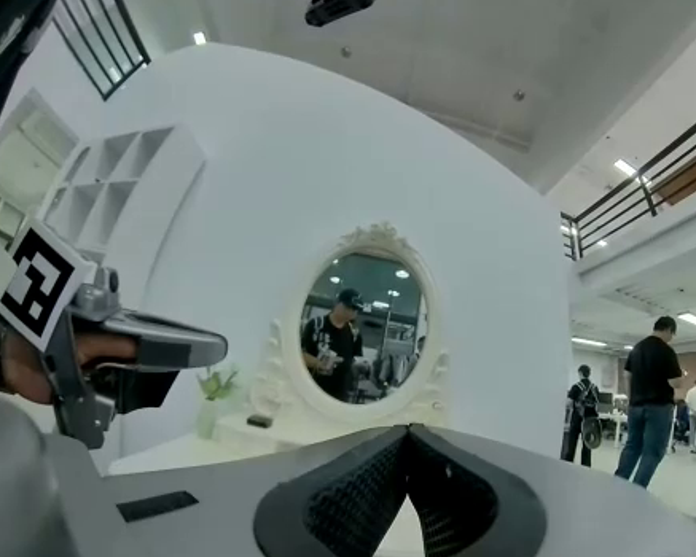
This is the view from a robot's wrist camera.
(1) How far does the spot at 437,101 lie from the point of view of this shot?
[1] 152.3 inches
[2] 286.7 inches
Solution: 1
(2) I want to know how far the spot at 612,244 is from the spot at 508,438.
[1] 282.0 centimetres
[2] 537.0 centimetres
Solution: 1
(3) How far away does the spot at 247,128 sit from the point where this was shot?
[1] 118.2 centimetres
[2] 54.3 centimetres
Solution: 1
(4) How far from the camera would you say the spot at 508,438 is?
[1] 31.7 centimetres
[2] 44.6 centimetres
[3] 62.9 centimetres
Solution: 3
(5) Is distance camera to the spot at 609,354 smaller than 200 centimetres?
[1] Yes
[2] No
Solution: 2
